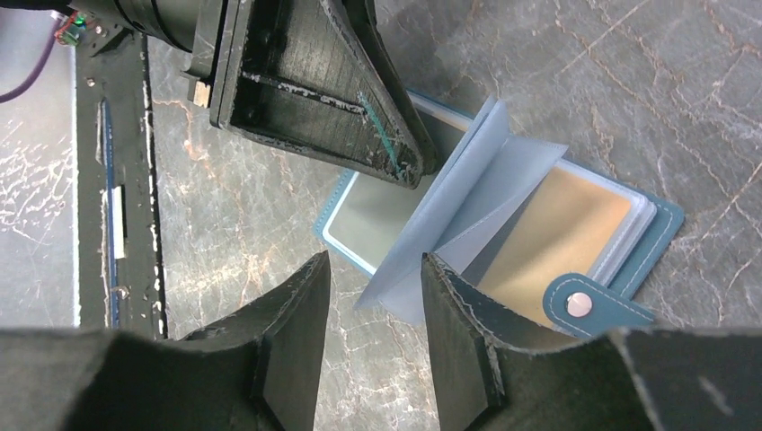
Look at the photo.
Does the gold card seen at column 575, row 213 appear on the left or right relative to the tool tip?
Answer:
Right.
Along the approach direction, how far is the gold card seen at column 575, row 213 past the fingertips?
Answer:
23 millimeters.
